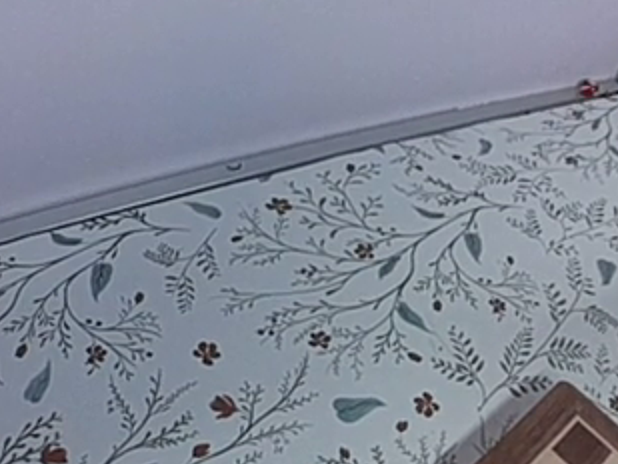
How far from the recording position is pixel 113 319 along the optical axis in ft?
1.414

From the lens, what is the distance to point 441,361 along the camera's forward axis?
17.46 inches

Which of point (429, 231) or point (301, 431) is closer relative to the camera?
point (301, 431)

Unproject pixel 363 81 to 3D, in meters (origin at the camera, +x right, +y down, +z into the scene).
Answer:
(0.047, -0.134, 0.594)

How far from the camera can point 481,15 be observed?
609 millimetres

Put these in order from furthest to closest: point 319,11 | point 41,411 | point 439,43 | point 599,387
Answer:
point 439,43
point 319,11
point 599,387
point 41,411

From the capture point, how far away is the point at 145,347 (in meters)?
0.420

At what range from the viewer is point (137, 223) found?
0.491 m

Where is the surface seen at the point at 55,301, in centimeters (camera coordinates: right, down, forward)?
(-17.0, 4.6, 43.3)

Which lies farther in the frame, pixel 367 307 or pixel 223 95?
pixel 223 95

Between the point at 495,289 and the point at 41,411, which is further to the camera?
the point at 495,289

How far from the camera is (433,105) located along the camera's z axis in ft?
2.186

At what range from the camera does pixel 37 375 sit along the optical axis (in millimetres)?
392

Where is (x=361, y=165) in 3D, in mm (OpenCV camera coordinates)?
(44, -57, 574)

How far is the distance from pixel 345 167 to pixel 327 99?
6.6 centimetres

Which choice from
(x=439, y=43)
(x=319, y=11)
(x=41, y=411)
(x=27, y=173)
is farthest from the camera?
(x=439, y=43)

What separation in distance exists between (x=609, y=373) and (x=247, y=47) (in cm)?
36.2

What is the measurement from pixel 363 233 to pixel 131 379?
210 mm

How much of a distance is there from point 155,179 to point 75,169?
69mm

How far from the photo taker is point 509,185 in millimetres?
584

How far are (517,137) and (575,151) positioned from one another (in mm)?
62

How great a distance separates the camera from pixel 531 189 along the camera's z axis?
585 mm

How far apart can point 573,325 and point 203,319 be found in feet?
0.885
